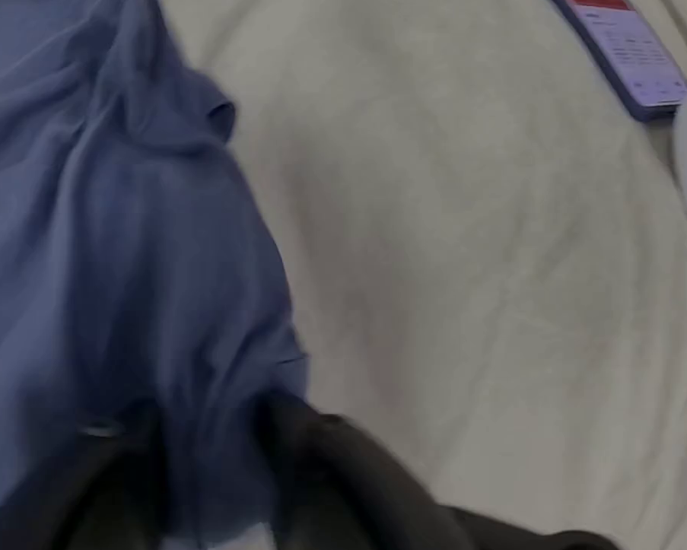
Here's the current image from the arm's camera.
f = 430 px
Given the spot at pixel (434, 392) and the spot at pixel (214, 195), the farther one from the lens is the spot at pixel (214, 195).
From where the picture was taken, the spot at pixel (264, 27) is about 16.3 centimeters away.
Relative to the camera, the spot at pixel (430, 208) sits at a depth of 15.3 centimeters.
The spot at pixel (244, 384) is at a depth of 15.1 centimeters.
